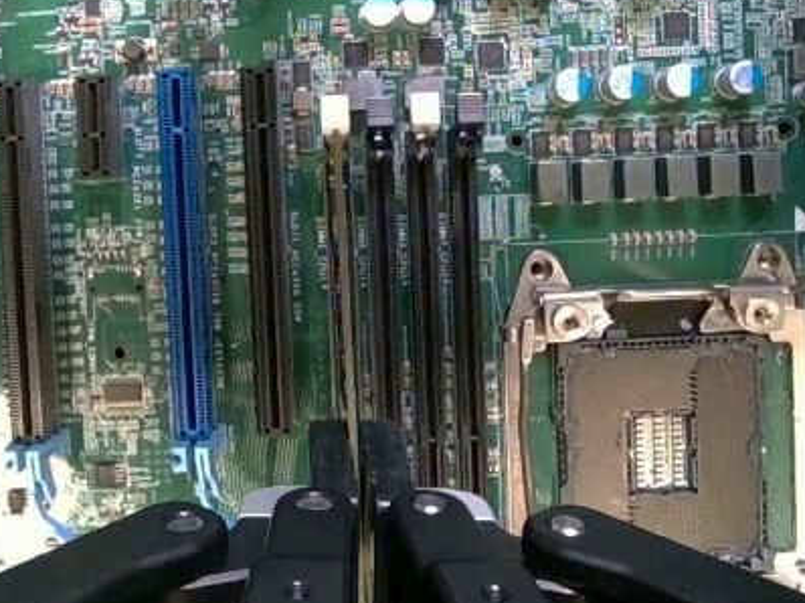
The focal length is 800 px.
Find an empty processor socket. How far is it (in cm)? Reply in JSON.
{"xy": [658, 438], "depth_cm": 19.9}
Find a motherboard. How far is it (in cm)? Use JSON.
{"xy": [114, 33], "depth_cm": 20.4}
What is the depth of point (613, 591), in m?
0.092
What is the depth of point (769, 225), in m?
0.198
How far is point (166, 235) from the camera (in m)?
0.197
